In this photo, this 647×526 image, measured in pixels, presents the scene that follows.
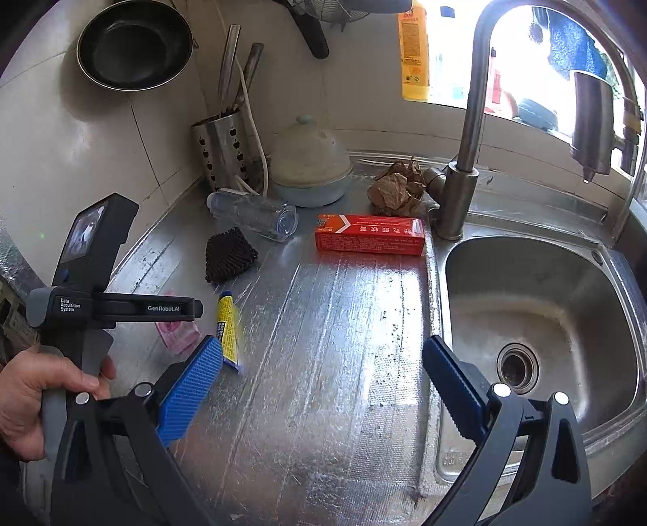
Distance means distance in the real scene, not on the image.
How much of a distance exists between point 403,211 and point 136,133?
43.5 cm

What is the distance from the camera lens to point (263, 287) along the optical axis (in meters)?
0.291

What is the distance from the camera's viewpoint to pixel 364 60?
1.015ft

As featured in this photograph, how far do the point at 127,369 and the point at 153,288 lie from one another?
0.133 metres

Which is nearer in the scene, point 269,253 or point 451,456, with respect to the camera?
point 451,456

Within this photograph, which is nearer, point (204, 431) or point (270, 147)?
point (204, 431)

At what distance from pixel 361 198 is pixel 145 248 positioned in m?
0.374

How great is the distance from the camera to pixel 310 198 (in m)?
0.379

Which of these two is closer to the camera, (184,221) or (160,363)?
(160,363)

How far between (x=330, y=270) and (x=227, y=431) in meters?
0.211

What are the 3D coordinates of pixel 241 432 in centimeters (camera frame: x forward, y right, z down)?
(17.1, -6.7, 13.7)

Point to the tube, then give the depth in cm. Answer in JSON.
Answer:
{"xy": [227, 328], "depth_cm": 23.2}

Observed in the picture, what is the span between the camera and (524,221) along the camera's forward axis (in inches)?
13.24

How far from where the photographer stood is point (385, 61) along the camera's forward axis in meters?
0.301

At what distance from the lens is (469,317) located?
419 mm

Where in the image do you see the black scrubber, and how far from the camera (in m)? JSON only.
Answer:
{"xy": [229, 255], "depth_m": 0.319}

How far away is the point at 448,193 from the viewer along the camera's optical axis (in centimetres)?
30.2

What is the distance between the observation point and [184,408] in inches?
2.68

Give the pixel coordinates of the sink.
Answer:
(538,324)

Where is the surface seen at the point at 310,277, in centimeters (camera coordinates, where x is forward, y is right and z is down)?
(29.5, -1.2, 0.9)
